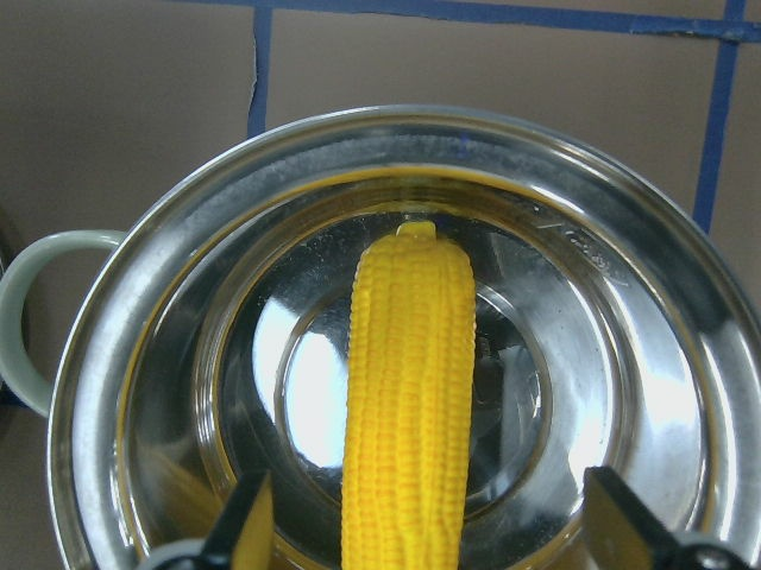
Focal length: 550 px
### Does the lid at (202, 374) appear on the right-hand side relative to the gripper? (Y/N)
N.

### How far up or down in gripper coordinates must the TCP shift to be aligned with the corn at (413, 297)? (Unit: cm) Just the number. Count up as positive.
5

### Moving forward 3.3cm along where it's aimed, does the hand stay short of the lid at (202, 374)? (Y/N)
Y.

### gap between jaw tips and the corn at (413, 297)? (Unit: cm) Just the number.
7

